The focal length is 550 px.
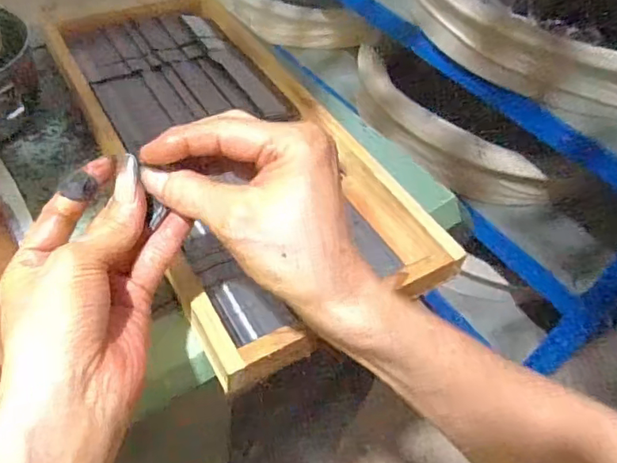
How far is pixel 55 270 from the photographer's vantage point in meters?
0.252

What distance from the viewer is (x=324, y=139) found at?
0.900 ft

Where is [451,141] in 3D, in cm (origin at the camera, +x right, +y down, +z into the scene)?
(37.8, -25.2, 151.5)

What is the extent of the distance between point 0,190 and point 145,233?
0.587ft

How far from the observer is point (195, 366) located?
36.7cm

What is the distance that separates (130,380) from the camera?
0.843ft

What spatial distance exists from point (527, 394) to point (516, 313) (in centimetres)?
149.5

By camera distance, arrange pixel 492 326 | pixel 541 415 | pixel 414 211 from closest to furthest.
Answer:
pixel 541 415 → pixel 414 211 → pixel 492 326

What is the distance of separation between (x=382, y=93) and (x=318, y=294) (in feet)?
4.612

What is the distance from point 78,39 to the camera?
52.3cm

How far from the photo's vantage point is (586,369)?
5.053 ft

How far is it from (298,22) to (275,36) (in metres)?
0.096

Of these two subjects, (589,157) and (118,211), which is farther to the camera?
(589,157)

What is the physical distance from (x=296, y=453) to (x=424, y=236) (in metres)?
1.205

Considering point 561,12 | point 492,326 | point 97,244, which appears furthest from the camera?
point 492,326

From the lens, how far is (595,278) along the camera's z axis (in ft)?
4.573

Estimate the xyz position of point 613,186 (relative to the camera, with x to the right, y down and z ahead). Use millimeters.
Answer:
(659, -110, 1287)

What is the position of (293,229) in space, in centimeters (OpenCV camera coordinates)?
(-0.9, -0.2, 26.6)

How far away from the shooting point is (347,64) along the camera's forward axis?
2051 millimetres

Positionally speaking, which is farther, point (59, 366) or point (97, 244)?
point (97, 244)

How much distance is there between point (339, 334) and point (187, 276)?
137 mm

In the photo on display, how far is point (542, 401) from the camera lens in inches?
12.49

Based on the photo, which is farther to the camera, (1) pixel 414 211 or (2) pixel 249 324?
(1) pixel 414 211
